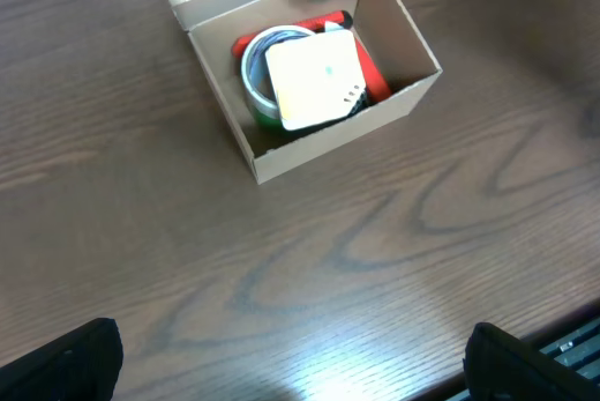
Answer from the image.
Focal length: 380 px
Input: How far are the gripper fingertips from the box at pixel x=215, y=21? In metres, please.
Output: 0.328 metres
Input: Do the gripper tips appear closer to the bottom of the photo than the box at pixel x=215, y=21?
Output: yes
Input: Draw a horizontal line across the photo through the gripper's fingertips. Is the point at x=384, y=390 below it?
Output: yes
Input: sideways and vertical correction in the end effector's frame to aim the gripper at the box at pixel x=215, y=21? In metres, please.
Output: left 0.070 metres / up 0.075 metres
